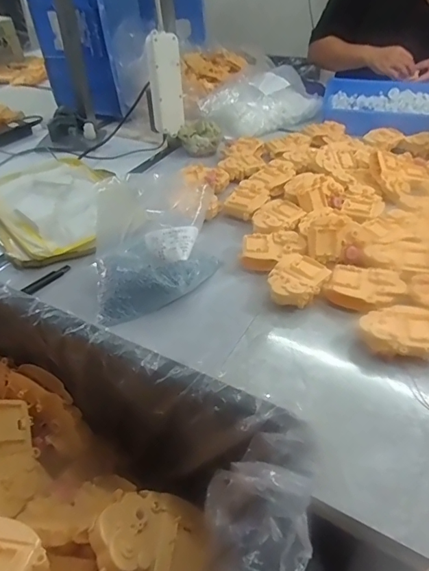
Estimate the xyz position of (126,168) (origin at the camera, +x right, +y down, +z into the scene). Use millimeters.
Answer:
(-188, -249, 915)

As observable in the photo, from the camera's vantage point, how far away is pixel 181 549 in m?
0.329

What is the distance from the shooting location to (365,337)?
527mm

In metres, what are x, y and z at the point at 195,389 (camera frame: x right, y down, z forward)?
(-0.014, 0.075, 0.310)

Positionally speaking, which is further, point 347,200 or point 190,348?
point 347,200

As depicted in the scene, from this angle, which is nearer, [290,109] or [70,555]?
[70,555]

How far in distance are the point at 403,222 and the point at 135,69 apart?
0.754 meters

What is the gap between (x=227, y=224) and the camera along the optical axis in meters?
0.761

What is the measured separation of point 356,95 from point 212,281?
82.1cm

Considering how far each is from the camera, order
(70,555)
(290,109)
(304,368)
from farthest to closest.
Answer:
1. (290,109)
2. (304,368)
3. (70,555)

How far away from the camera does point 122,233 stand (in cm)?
57.6

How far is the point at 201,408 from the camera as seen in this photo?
30.7 cm

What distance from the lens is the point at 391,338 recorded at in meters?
0.516

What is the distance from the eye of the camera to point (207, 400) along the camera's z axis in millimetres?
304

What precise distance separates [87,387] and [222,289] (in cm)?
30.7

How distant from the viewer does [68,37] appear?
3.342ft

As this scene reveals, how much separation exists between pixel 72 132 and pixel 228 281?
0.617m

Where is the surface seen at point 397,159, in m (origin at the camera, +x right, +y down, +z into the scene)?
(0.354, -0.245, 0.831)

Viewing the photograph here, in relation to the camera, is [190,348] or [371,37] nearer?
[190,348]

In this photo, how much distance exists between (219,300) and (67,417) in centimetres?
29.0

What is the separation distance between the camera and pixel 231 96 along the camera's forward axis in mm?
1019

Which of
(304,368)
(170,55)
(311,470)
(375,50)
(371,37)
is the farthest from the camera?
(371,37)

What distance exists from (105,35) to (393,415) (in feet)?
3.415
